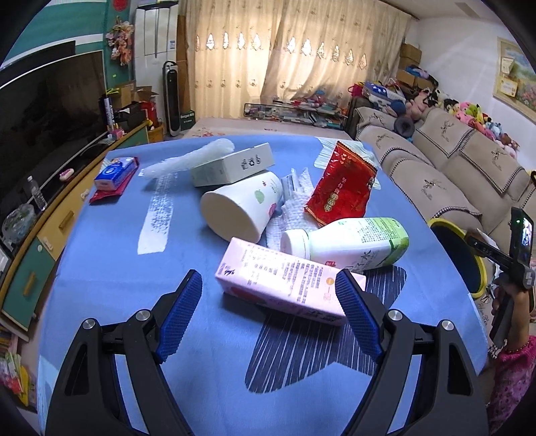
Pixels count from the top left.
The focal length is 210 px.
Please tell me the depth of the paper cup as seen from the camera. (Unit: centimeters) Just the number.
20.3

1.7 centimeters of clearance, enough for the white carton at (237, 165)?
nope

